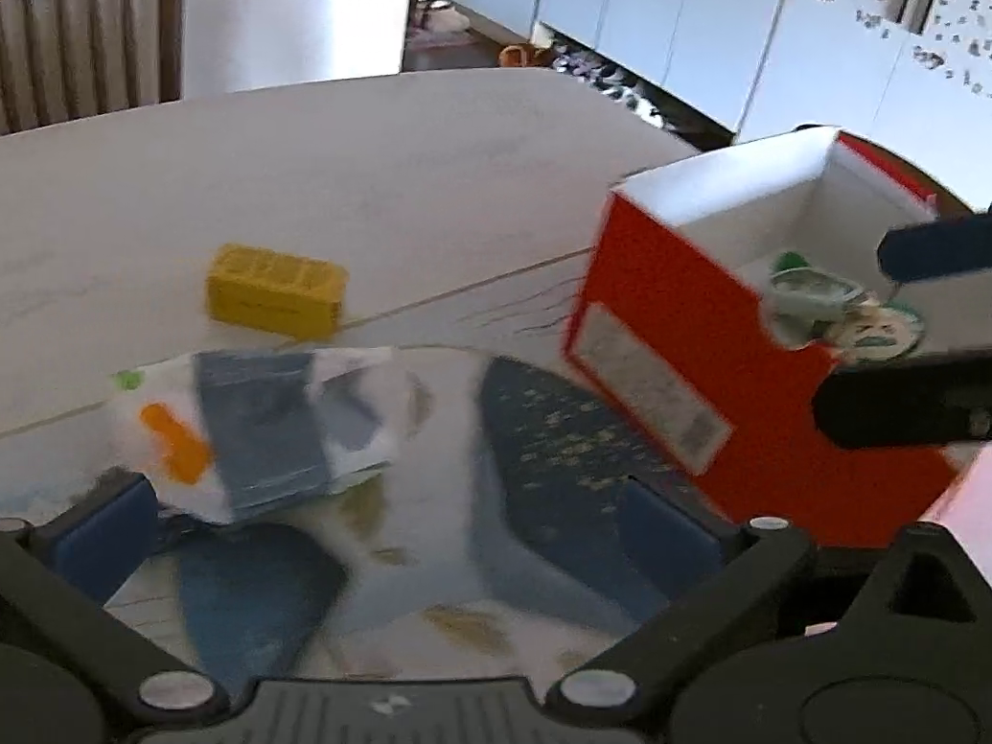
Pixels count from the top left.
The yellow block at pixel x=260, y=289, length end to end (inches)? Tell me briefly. I'd say 3 in.
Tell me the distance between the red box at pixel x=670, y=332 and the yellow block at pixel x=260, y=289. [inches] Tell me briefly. That's roughly 8 in.
